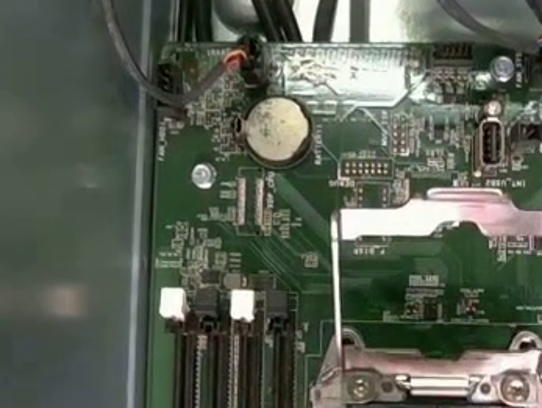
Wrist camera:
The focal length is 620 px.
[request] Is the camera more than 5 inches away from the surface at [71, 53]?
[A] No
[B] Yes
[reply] [B]
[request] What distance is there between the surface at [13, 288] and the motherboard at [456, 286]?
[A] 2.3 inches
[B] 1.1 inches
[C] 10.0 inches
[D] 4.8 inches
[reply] [D]
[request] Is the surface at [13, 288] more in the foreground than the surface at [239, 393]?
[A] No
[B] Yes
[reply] [B]
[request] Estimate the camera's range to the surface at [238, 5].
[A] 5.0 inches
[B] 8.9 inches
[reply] [B]
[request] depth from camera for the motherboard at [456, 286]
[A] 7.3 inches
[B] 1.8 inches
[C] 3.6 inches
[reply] [A]
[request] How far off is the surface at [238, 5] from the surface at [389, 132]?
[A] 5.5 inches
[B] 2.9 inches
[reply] [B]
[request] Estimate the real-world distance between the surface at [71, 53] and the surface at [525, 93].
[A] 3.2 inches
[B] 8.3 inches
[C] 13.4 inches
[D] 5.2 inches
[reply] [D]
